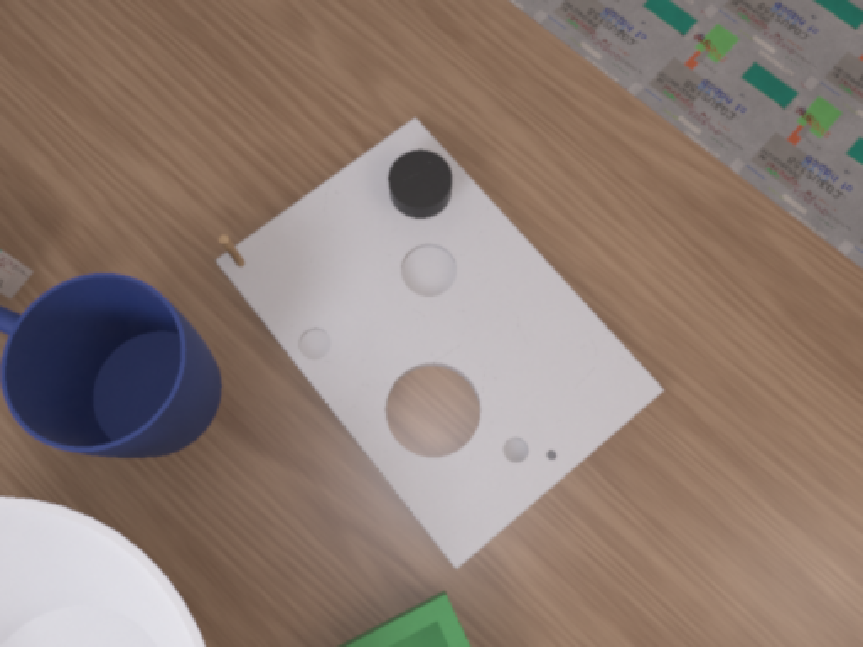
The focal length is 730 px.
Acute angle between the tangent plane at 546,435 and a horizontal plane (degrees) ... 0
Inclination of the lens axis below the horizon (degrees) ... 74
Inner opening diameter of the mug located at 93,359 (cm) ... 7.2
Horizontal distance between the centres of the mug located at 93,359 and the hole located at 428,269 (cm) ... 15.2
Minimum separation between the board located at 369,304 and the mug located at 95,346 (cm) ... 2.9
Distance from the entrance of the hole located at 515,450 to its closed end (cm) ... 0.5
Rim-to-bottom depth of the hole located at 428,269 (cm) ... 0.5
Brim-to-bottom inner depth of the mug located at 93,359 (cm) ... 7.1
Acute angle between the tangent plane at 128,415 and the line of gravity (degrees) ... 90
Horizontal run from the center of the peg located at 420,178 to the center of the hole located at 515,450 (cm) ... 14.6
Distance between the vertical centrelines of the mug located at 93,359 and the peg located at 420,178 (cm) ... 17.2
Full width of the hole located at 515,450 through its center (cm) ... 1.2
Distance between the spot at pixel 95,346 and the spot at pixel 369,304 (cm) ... 13.7
